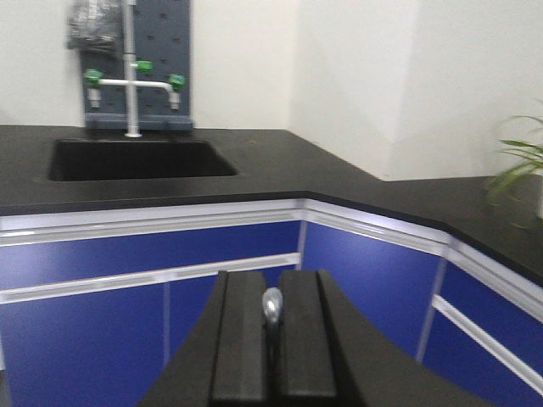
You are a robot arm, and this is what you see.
> Please report the distance between the lens and point (x=124, y=370). [feet] Roughly is fine. Tell me briefly.
Point (x=124, y=370) sits about 4 feet away.
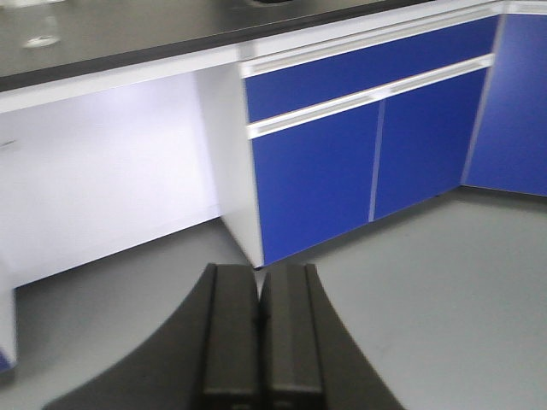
> Please report the distance between the lens and point (x=255, y=231). [feet] Roughly is fine. Tell me briefly.
Point (x=255, y=231) sits about 4 feet away.
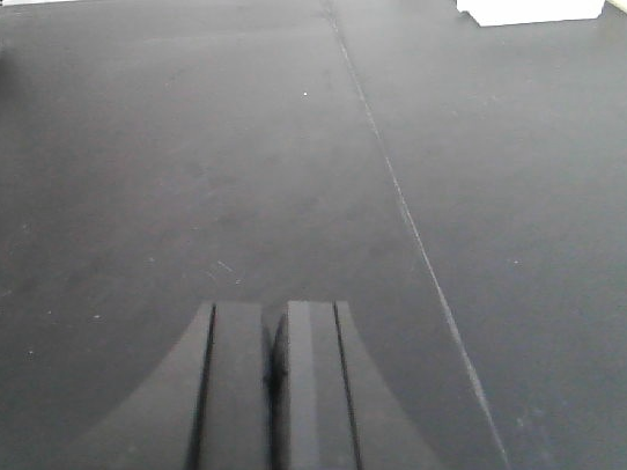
> Please report the distance between the lens and point (x=183, y=68). [feet] Roughly is fine. Tell me briefly.
Point (x=183, y=68) sits about 2 feet away.
